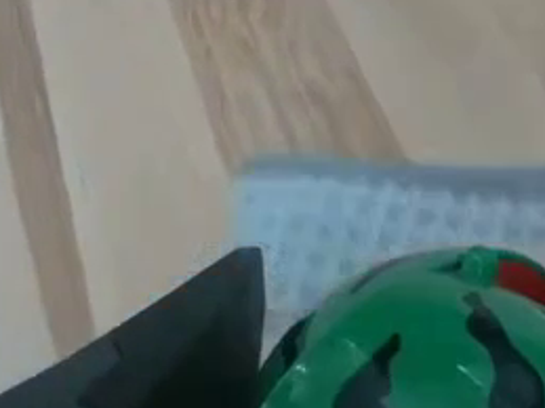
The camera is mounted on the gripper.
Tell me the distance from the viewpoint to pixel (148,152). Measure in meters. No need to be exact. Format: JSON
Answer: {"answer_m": 0.20}
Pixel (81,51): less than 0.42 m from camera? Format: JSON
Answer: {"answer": true}
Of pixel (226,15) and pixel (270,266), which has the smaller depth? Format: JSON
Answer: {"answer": "pixel (270,266)"}
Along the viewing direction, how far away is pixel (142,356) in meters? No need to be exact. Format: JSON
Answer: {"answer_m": 0.07}
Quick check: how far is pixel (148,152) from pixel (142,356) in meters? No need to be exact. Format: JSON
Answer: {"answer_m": 0.13}
